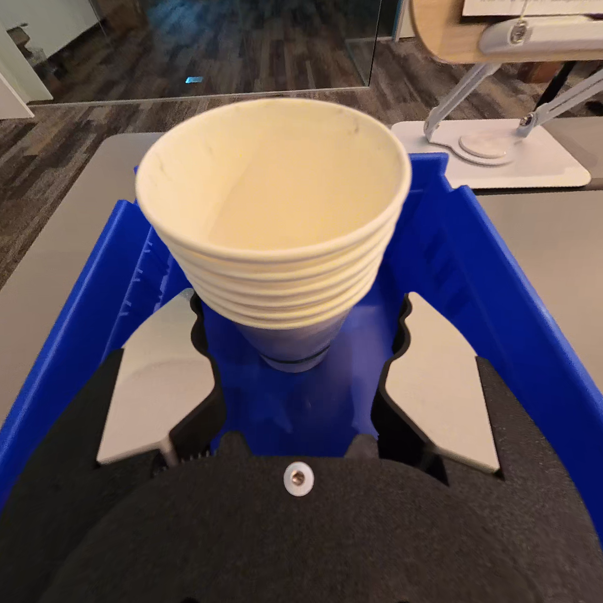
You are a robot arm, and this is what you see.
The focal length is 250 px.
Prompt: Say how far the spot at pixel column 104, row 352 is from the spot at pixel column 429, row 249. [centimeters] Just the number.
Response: 21.1

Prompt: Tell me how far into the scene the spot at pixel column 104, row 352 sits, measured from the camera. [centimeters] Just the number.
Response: 12.7

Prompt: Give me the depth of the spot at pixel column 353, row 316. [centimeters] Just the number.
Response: 22.3

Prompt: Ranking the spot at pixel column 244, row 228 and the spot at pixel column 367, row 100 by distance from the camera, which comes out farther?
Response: spot at pixel column 367, row 100

